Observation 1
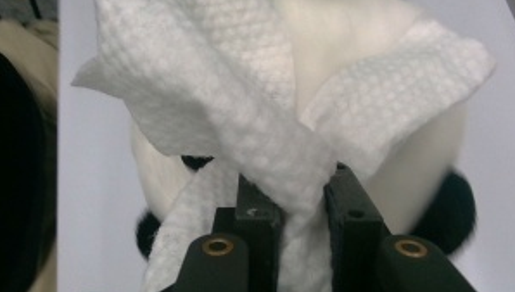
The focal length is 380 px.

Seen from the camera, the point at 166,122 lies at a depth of 0.095 metres.
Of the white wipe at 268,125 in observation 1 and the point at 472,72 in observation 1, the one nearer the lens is the white wipe at 268,125 in observation 1.
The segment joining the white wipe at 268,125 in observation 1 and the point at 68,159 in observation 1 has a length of 0.179 metres.
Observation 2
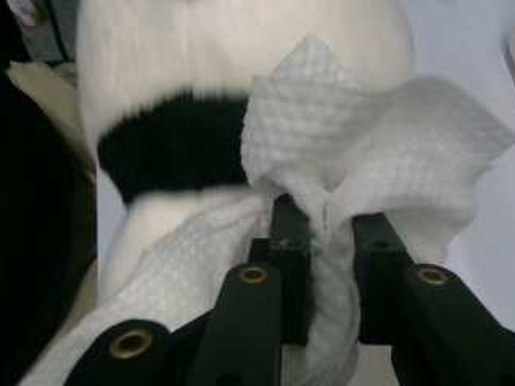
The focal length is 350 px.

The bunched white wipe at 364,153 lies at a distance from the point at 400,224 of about 0.023 metres.
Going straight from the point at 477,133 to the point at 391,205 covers 0.028 metres.
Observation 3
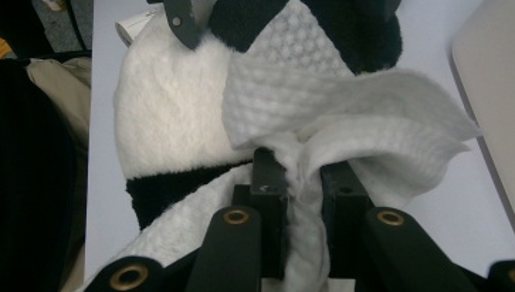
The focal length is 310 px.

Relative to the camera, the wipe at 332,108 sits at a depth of 0.091 metres.
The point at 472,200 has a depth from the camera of 0.231 metres.
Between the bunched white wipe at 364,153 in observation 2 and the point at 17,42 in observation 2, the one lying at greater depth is the point at 17,42 in observation 2.
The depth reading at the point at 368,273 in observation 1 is 0.076 metres.
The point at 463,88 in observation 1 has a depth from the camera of 0.116 metres.
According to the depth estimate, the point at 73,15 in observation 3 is 1.091 metres from the camera.
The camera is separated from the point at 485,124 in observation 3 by 0.236 metres.
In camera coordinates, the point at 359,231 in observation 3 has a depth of 0.076 metres.
